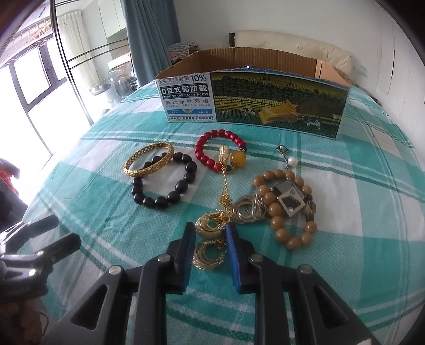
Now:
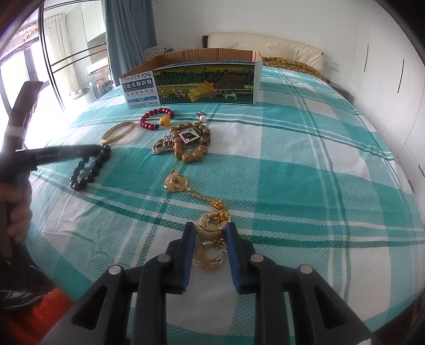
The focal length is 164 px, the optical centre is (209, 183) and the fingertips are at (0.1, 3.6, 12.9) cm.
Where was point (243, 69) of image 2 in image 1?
[336, 94]
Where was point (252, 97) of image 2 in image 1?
[337, 130]
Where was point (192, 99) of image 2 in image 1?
[263, 121]
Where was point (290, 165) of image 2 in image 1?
[384, 242]
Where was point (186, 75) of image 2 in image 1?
[261, 87]
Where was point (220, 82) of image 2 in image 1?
[305, 105]
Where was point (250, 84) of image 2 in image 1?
[339, 114]
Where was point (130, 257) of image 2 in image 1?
out of view
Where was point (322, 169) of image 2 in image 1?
[401, 240]
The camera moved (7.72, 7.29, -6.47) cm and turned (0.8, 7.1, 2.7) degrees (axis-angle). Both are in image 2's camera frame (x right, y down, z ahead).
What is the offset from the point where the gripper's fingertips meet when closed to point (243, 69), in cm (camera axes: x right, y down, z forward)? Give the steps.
Same point in image 1: (336, 94)
Lens distortion: too large to triangulate
Depth by eye ≈ 21.7 cm
Right of the camera ≈ 5.6 cm
Down from the camera ≈ -18.7 cm
Offset = (right, down, depth) − fingertips = (5.6, -18.7, 21.7) − (0.1, 3.6, 12.9) = (5.5, -22.3, 8.8) cm
Between the fingers? no
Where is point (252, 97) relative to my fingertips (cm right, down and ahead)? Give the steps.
Same point in image 1: (337, 130)
Lens distortion: too large to triangulate
Depth by eye ≈ 25.5 cm
Right of the camera ≈ 7.7 cm
Down from the camera ≈ -15.4 cm
Offset = (right, down, depth) − fingertips = (7.7, -15.4, 25.5) − (0.1, 3.6, 12.9) = (7.6, -19.0, 12.6) cm
Between the fingers? no
